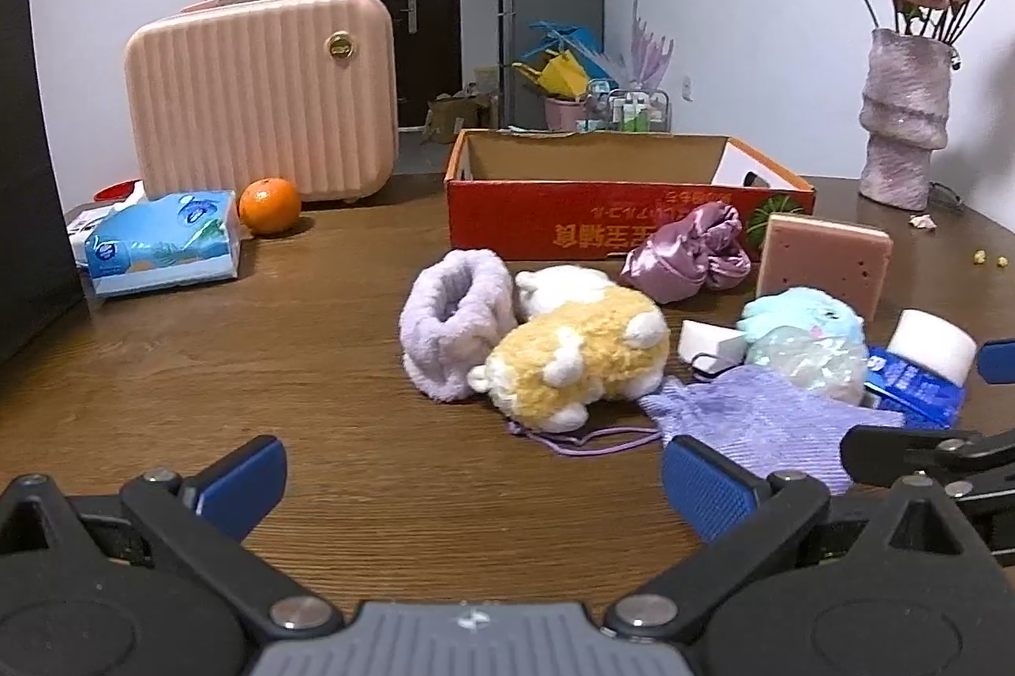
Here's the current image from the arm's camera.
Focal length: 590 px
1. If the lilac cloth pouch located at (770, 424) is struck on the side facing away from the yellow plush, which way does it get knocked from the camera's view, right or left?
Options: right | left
left
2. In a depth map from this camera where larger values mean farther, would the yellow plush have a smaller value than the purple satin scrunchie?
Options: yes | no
yes
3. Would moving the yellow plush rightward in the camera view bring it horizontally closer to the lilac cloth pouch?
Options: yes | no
yes
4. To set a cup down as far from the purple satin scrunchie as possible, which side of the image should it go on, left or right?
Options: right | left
left
